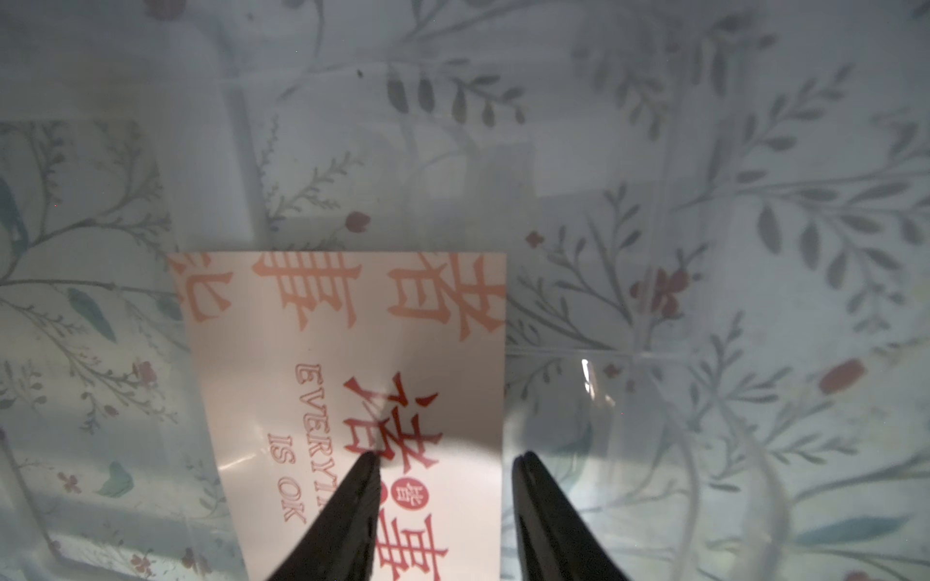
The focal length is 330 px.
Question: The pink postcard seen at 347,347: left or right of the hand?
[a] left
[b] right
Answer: [a]

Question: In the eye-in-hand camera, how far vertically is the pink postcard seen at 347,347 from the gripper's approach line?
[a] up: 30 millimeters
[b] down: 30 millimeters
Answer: [a]

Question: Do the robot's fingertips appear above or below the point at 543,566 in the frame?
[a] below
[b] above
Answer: [b]

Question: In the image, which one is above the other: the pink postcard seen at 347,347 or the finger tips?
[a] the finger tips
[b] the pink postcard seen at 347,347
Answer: [b]

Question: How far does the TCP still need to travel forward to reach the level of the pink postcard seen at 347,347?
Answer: 15 millimeters

